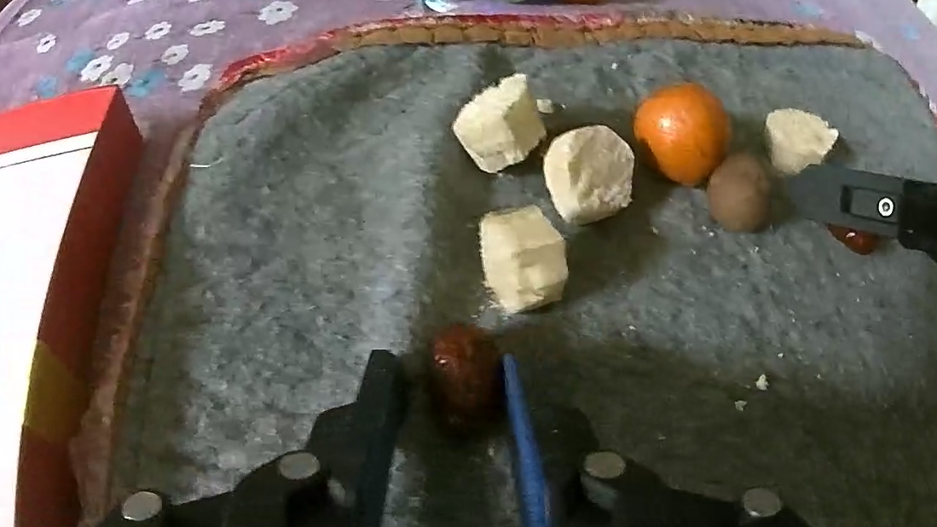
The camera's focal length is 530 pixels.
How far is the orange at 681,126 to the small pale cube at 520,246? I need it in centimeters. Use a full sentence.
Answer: The distance separating the orange at 681,126 and the small pale cube at 520,246 is roughly 7.1 cm.
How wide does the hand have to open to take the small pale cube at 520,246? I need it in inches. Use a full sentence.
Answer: The small pale cube at 520,246 is approximately 0.9 in in width.
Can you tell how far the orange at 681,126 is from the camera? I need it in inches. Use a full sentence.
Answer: The z-distance from the camera to the orange at 681,126 is 6.0 in.
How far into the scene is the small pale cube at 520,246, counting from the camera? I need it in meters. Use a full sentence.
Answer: The camera sees the small pale cube at 520,246 at a depth of 0.128 m.
